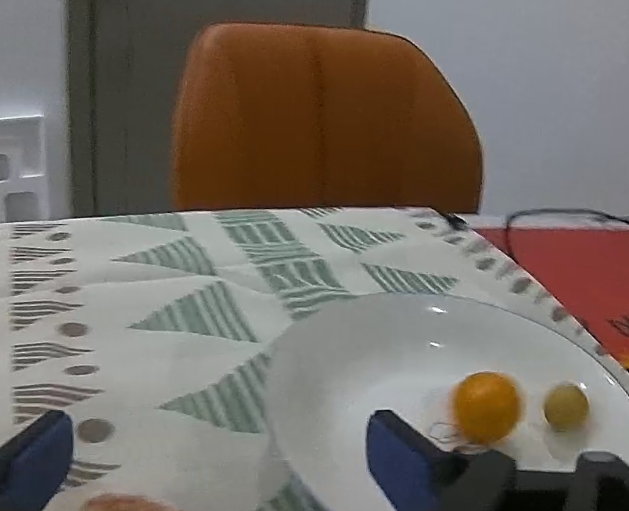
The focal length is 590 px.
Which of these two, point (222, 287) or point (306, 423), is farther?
point (222, 287)

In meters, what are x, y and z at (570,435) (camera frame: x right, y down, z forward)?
(0.145, 0.096, 0.290)

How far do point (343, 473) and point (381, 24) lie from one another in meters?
1.61

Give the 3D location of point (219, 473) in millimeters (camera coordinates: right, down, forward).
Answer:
(-42, 101, 254)

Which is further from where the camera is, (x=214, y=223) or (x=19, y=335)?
(x=214, y=223)

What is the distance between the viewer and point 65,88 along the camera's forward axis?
1475 mm

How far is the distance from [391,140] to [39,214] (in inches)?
46.07

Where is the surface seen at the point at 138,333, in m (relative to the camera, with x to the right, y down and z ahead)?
(-0.106, 0.048, 0.341)

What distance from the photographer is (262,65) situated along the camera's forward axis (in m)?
0.74

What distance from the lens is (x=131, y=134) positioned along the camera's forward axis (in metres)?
1.61

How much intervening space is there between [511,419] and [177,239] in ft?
0.98

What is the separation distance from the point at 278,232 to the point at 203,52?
32.9cm

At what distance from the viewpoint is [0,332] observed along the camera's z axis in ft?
1.05

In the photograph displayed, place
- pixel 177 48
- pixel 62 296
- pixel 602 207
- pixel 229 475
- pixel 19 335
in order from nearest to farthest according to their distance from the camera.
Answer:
pixel 229 475 → pixel 19 335 → pixel 62 296 → pixel 602 207 → pixel 177 48

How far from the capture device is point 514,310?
1.376 feet

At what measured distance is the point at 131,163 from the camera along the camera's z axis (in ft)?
5.39

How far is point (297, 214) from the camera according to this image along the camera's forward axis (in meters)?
0.54

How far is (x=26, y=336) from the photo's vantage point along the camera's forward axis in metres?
0.32

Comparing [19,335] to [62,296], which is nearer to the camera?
[19,335]

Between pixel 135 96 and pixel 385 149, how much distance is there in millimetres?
988

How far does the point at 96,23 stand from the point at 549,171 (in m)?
1.21

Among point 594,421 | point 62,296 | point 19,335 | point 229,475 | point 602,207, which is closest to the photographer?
point 229,475

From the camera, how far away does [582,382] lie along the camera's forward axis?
0.31 meters
